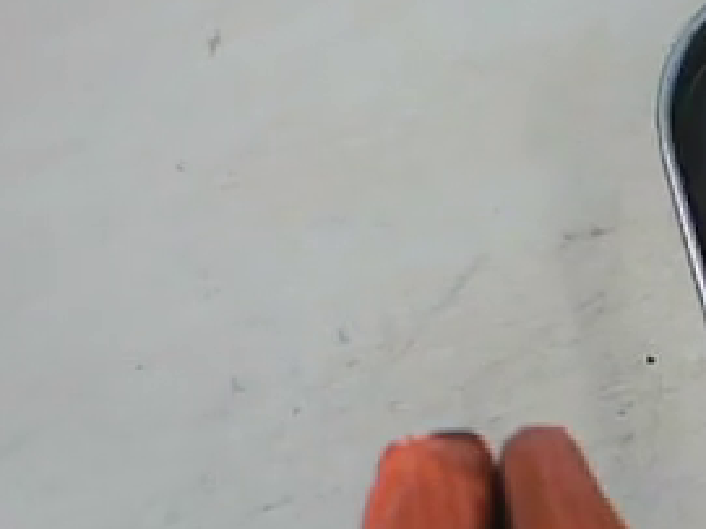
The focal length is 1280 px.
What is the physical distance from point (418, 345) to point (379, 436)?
0.079 feet

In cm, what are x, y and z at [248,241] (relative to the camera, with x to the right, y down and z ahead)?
(-2.7, -0.6, 33.7)

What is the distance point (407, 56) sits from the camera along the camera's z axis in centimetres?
34.7

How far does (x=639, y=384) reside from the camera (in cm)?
29.9

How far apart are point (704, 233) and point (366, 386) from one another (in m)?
0.102

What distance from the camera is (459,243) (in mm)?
323

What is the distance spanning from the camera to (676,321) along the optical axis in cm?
30.2

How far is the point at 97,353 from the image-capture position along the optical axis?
33.5 cm

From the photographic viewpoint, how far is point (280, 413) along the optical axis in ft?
1.041

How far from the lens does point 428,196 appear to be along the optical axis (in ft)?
1.081

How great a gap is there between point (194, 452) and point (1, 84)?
0.126m

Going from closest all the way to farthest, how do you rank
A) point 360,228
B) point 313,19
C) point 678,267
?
point 678,267 → point 360,228 → point 313,19

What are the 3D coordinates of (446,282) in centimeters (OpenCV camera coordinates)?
(2.3, 0.5, 32.0)

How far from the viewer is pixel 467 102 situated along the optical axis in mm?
337

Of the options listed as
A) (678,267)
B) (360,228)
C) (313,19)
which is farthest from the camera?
(313,19)

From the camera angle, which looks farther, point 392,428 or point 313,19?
point 313,19

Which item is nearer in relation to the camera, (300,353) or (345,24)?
(300,353)

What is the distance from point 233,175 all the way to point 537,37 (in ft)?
0.294

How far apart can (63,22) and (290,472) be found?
0.152 metres

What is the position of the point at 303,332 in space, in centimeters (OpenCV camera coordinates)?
(-1.2, 1.7, 32.4)

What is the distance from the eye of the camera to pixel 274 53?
0.357m

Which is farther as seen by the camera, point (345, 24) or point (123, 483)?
point (345, 24)

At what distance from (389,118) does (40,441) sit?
0.391 ft
